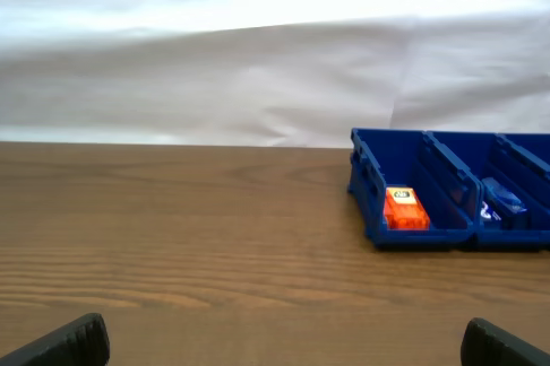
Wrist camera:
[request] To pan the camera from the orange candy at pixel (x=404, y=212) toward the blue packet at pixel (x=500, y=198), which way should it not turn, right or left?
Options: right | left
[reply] left
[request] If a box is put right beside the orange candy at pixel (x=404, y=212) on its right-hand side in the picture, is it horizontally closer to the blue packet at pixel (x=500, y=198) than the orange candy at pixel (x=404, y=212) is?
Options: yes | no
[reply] yes
